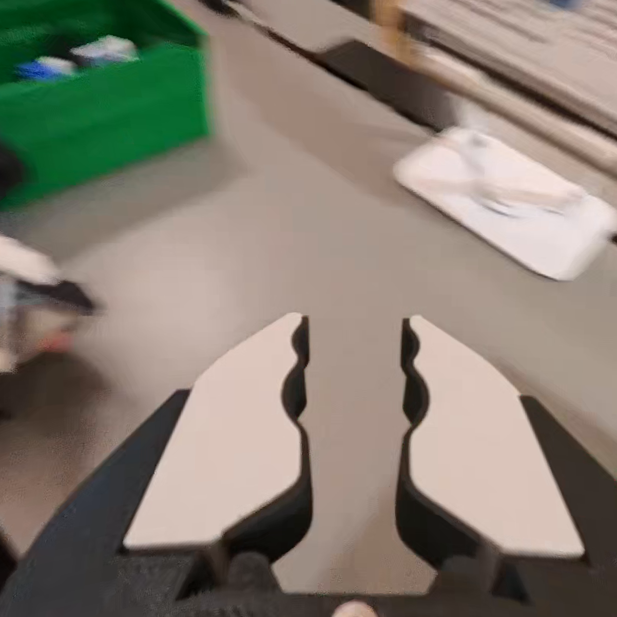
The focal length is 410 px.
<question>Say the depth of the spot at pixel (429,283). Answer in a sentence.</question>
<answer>I'd say 40.0 cm.</answer>
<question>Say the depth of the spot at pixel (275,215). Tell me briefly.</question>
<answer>Estimated at 45.0 cm.</answer>
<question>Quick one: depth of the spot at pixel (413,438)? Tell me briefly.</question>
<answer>Roughly 7.9 cm.</answer>
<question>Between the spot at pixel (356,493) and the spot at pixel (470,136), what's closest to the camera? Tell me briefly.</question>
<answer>Looks like the spot at pixel (356,493).</answer>
